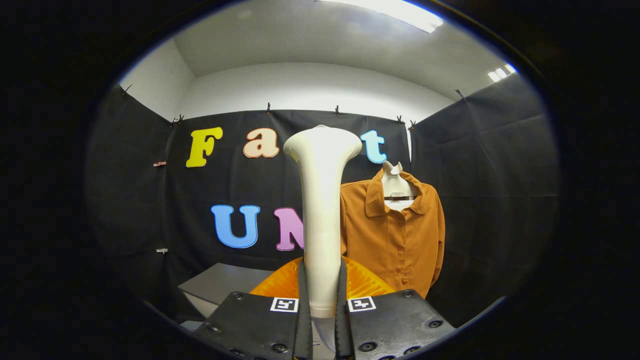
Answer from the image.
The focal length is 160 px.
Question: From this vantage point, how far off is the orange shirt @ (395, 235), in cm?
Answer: Roughly 45.0cm

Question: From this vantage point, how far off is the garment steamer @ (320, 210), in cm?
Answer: Roughly 12.2cm

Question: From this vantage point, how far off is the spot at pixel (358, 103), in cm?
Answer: Roughly 121.4cm

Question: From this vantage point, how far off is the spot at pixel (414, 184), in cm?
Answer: Roughly 50.0cm

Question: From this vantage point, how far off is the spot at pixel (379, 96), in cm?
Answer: Roughly 128.3cm

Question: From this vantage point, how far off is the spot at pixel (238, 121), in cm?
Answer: Roughly 95.6cm

